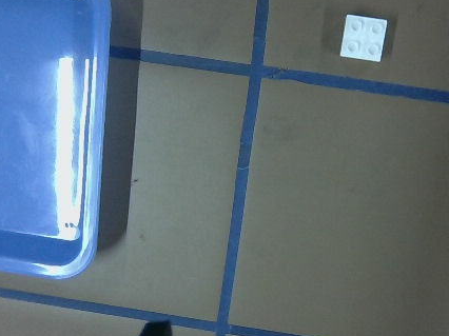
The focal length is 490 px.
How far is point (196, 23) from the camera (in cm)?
40.2
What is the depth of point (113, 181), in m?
0.433
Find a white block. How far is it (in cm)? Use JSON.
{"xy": [363, 32], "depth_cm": 37.8}
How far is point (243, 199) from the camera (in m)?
0.431
